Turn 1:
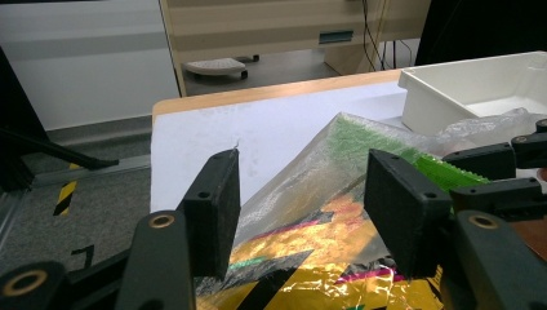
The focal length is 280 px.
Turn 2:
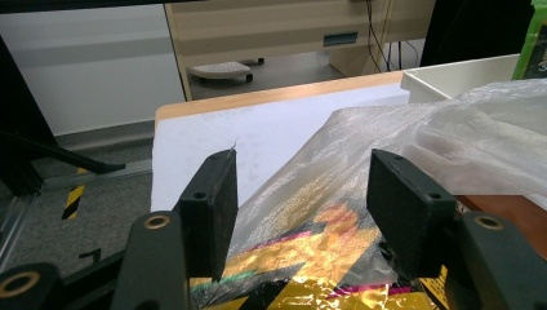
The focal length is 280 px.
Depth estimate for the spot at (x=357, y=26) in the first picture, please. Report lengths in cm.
158.7 cm
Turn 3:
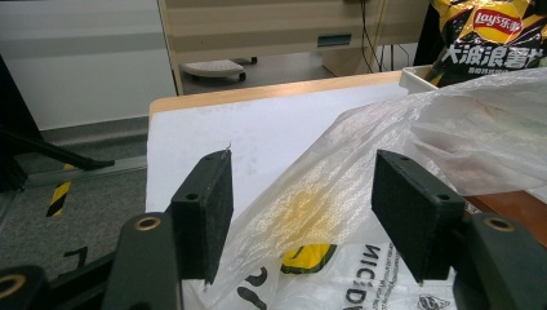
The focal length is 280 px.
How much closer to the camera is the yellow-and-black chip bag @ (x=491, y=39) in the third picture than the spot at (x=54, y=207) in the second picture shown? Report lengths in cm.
78.6 cm
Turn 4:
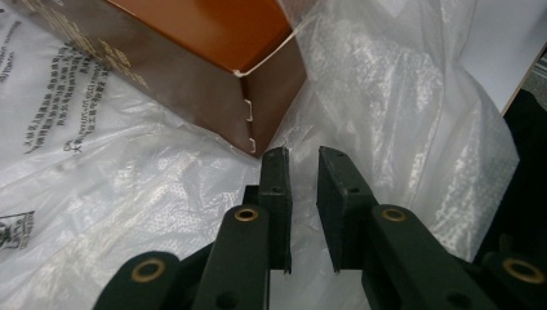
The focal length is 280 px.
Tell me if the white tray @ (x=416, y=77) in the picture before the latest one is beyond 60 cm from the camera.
no
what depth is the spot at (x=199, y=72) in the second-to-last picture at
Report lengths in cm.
189.5 cm
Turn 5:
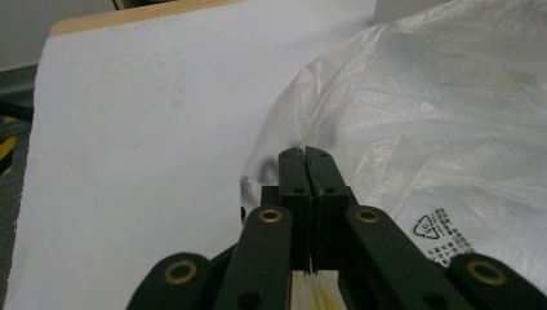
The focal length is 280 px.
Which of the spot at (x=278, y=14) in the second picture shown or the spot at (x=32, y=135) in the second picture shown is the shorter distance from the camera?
the spot at (x=32, y=135) in the second picture shown
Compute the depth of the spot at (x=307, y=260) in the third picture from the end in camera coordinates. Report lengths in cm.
24.7 cm
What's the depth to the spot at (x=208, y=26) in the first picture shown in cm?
135.4 cm
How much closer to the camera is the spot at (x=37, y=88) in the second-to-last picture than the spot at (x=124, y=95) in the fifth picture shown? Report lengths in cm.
13.1 cm
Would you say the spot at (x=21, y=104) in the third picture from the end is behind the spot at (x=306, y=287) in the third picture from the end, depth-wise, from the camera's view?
yes
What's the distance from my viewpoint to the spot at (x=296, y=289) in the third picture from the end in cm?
22.7 cm
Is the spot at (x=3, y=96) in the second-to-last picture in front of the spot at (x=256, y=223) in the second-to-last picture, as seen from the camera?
no
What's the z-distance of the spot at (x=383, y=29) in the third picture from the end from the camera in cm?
163.4 cm
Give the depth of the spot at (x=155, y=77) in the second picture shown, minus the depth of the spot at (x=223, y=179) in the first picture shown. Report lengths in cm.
128.7 cm
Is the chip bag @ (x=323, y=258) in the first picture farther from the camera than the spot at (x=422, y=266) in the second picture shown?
yes
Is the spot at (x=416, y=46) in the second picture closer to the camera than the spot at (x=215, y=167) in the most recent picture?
no
